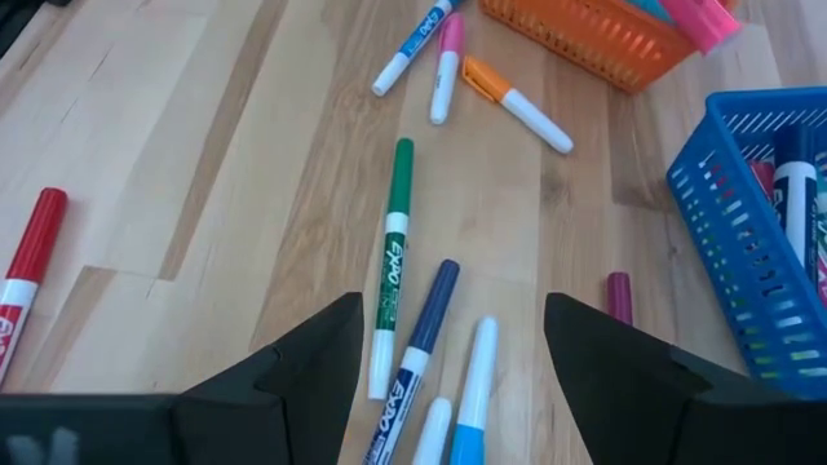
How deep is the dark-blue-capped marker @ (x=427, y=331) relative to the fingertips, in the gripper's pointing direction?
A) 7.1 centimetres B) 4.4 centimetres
A
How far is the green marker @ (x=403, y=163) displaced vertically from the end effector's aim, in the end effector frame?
up by 1.2 centimetres
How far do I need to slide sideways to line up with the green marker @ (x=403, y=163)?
left by 1.8 centimetres
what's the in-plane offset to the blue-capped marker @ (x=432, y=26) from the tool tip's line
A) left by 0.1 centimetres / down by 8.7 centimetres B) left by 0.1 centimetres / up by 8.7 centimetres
B
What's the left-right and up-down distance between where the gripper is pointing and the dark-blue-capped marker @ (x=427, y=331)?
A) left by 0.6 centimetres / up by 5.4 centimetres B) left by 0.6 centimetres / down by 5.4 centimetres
B
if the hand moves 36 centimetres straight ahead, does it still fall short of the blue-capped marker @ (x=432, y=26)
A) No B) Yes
A
